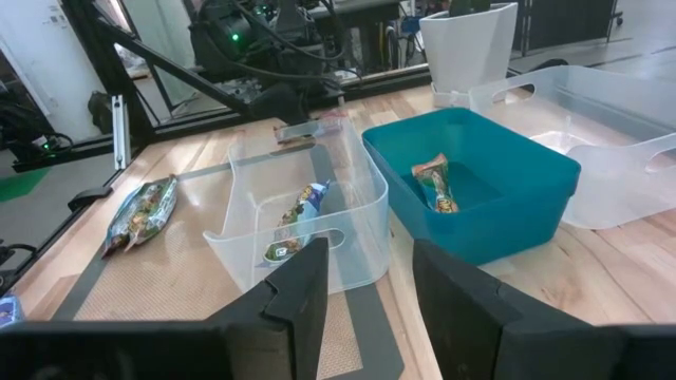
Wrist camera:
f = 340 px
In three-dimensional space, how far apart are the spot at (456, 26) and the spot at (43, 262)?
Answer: 643 millimetres
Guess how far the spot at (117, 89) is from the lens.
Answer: 665 millimetres
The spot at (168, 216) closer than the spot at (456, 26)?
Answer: yes
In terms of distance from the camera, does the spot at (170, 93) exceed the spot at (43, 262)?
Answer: yes
